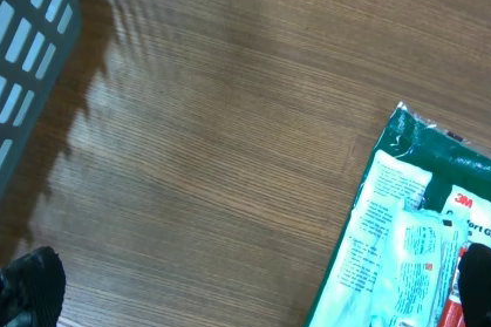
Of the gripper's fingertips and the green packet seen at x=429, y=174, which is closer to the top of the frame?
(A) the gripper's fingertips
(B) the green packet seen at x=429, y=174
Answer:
B
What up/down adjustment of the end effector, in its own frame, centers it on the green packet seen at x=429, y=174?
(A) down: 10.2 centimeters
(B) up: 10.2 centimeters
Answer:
A
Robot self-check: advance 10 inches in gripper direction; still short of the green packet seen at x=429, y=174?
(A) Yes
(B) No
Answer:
B
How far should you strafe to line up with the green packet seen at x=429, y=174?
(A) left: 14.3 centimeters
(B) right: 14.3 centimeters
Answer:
B
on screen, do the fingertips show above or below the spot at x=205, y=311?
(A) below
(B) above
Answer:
B
